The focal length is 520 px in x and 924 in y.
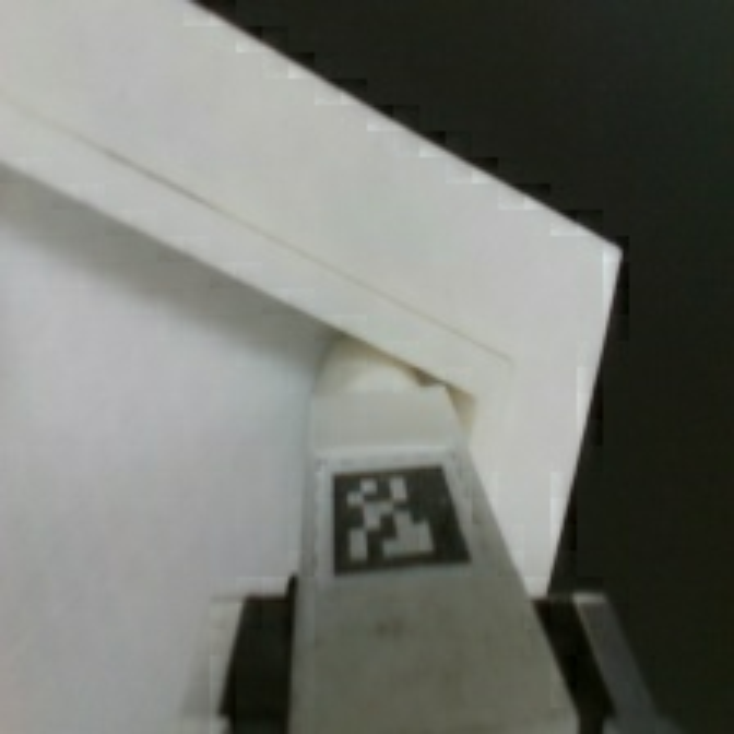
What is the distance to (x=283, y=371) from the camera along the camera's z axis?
0.464 ft

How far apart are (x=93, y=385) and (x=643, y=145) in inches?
6.04

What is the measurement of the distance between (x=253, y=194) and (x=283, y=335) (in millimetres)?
35

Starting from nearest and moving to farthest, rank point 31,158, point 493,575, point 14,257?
point 493,575 → point 31,158 → point 14,257

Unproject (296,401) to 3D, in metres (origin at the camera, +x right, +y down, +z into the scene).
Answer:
(-0.021, 0.006, 0.143)

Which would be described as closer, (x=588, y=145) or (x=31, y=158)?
(x=31, y=158)

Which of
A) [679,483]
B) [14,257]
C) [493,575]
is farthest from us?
[679,483]

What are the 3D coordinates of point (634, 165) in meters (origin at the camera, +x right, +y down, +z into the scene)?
(0.072, -0.031, 0.144)

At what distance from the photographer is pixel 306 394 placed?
0.469 feet

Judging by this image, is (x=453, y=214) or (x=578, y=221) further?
(x=578, y=221)

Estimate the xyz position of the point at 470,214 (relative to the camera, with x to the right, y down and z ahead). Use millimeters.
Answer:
(21, -18, 113)

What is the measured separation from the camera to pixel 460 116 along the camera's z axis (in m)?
0.137

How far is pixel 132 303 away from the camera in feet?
0.444

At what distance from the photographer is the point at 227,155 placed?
10.7 cm

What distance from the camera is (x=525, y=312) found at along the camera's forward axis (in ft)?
0.388

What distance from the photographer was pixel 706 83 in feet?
0.467

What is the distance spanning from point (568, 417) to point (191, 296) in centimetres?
9.6

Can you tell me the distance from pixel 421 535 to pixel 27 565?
0.414 feet

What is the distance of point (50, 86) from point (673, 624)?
19.1 centimetres

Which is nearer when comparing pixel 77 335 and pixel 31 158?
pixel 31 158

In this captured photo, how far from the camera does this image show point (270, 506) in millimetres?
147

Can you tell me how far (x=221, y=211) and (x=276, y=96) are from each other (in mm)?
18

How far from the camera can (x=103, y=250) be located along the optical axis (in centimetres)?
13.3
